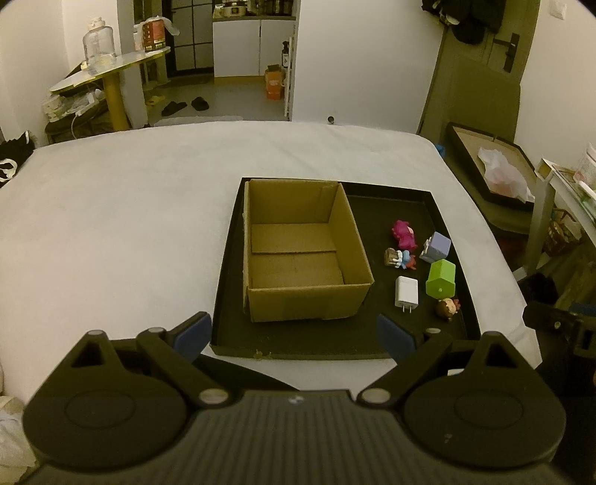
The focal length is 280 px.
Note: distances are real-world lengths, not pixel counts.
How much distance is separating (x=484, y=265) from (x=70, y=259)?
2.593 feet

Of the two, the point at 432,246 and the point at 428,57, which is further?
the point at 428,57

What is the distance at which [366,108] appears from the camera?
60.80 inches

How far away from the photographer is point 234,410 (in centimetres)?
5.3

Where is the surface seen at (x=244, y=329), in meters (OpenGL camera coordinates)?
(-0.065, -0.105, -0.351)

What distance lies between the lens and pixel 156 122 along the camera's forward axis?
1.679 metres

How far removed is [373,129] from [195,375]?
864mm

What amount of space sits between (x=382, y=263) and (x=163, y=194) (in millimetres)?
446

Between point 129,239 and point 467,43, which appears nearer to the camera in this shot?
point 129,239

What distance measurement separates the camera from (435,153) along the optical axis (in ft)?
2.327

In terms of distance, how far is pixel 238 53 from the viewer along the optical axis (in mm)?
2090

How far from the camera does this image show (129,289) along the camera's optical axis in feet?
1.236

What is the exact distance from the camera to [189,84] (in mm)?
2306

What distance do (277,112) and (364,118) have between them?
0.650m

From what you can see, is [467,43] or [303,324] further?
[467,43]

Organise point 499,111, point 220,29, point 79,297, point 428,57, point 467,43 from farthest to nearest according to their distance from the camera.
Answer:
point 220,29, point 428,57, point 467,43, point 499,111, point 79,297

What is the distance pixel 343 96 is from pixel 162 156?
1276 millimetres

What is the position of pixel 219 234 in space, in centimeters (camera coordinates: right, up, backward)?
(-12.7, 2.5, -46.2)

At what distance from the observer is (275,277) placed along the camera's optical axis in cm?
39.7

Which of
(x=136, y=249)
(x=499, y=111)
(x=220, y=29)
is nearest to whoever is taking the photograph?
(x=136, y=249)

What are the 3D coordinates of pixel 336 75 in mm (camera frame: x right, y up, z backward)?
(249, 1011, -1380)

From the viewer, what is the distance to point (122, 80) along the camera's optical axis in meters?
1.220

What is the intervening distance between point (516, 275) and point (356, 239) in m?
0.672
